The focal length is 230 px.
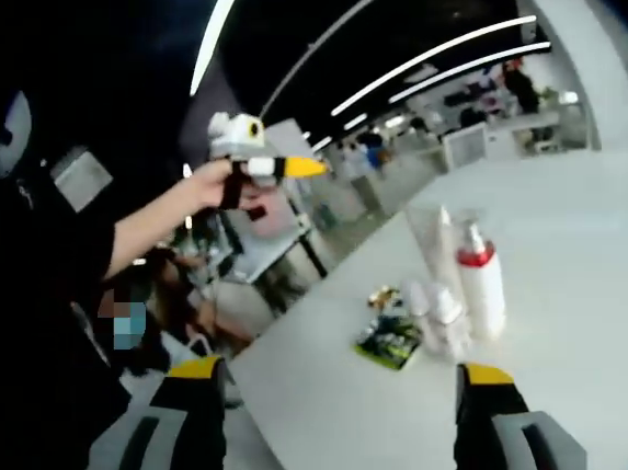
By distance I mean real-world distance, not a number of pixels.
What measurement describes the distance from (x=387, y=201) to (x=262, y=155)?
2875 millimetres

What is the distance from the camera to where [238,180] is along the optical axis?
1.075 feet

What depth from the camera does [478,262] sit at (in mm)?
186

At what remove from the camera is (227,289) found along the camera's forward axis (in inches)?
65.15

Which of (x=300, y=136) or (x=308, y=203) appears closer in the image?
(x=308, y=203)

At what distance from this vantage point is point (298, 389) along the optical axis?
1.036 ft

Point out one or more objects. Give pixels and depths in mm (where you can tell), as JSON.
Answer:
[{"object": "tall clear bottle", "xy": [438, 249]}, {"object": "green packet", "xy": [387, 340], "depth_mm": 313}, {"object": "red collar", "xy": [476, 256], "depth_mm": 188}]

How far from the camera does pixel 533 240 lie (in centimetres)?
28.9

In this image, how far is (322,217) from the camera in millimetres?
4236

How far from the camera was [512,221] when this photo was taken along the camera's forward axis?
0.377 m

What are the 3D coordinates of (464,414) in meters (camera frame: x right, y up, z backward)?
(0.055, -0.067, -0.053)

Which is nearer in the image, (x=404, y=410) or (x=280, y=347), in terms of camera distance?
(x=404, y=410)

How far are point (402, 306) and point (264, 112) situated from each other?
14.281 feet

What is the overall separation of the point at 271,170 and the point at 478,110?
461.8cm

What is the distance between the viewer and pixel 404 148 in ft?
11.726

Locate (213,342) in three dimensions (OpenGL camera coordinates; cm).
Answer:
(-75.2, -75.7, -145.1)

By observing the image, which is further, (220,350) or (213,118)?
(220,350)

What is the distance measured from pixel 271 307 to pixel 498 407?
72.53 inches
